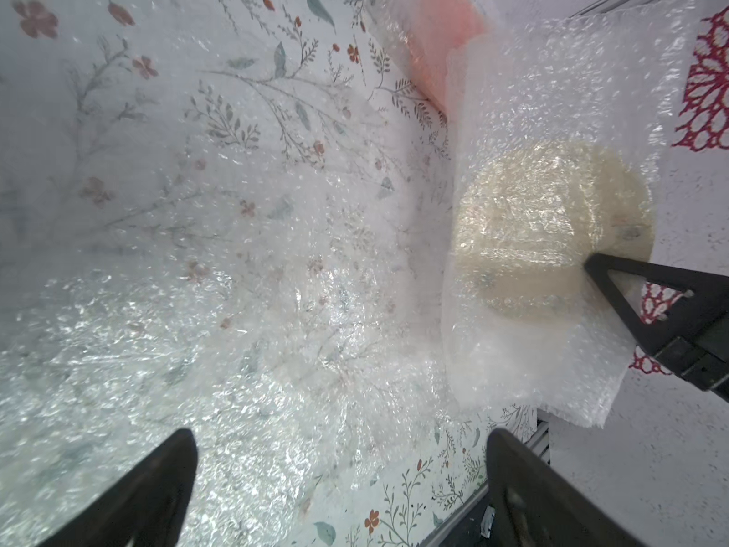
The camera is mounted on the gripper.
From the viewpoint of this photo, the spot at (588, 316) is 0.290 m away.
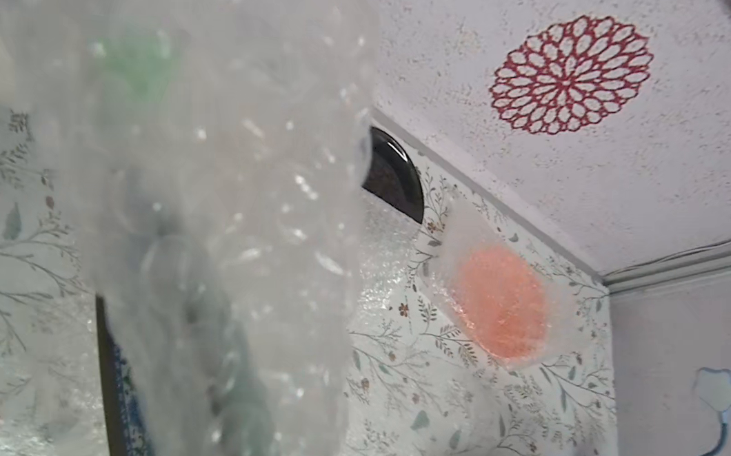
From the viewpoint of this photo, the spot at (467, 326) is 0.611 m away.
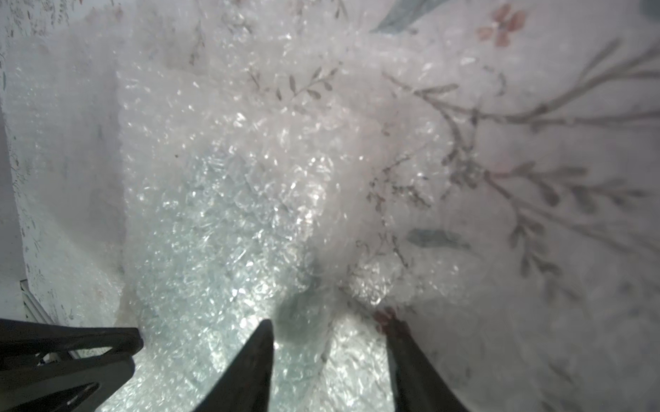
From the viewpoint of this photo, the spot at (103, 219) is 0.237 m away.
